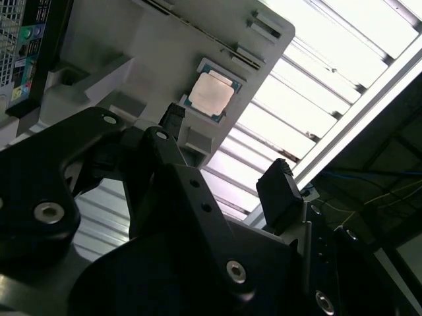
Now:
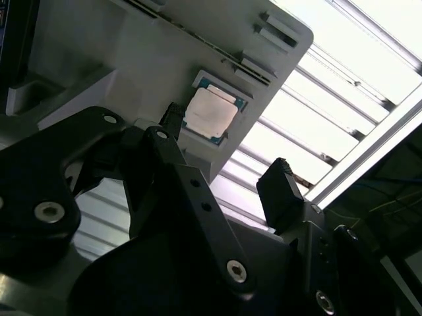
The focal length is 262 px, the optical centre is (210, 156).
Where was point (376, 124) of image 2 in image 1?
[350, 105]
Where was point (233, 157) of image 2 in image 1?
[230, 134]
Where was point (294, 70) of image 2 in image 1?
[280, 58]
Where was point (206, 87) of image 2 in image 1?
[207, 72]
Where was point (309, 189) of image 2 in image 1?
[296, 164]
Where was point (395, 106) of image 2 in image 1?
[366, 89]
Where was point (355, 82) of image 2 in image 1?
[332, 69]
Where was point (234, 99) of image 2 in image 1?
[231, 82]
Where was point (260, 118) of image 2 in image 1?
[253, 99]
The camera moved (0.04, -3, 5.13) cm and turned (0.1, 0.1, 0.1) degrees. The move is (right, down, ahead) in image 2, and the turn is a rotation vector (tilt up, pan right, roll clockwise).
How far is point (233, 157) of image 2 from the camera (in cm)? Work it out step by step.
In image 1: (230, 134)
Lens distortion: small
Corrected for the turn = (230, 134) rotated by (-0.1, -0.1, -0.1) degrees = (229, 134)
Shift in y = 134 − 157 = -23 px
Pixels from centre = 134 − 156 = -22 px
Depth = (focal length × move down − pixels from centre × move ahead) / shift = (262 × (-3) − (-22) × 5.13) / (-23) = (-786 − (-112.86)) / (-23) = -673.14 / (-23) = 29.3 cm
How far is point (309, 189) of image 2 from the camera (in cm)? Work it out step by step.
In image 1: (296, 164)
Lens distortion: small
Corrected for the turn = (296, 164) rotated by (-0.1, -0.1, -0.1) degrees = (296, 164)
Shift in y = 164 − 189 = -25 px
Pixels from centre = 164 − 156 = 8 px
Depth = (focal length × move down − pixels from centre × move ahead) / shift = (262 × (-3) − 8 × 5.13) / (-25) = (-786 − 41.04) / (-25) = -827.04 / (-25) = 33.1 cm
